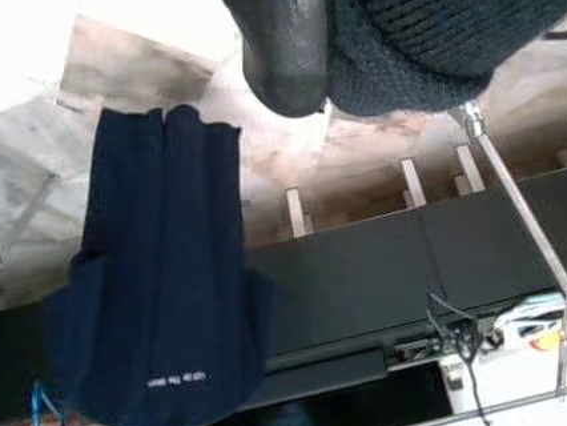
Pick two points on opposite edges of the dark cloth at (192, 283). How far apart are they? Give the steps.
Actual size ≈ 37.0 cm
Edge pixels: (79, 251), (268, 306)
Apparent size = √((268 − 79)² + (306 − 251)²) = 197 px
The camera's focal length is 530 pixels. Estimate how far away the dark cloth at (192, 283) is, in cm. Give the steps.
Distance from the camera = focal length × actual size ÷ apparent size = 530 × 37.0 ÷ 197 = 99.5 cm
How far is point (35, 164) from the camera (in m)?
1.373
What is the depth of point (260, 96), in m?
0.094
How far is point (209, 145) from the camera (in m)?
1.183
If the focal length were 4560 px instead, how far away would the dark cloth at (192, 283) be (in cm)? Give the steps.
Distance from the camera = focal length × actual size ÷ apparent size = 4560 × 37.0 ÷ 197 = 856.4 cm
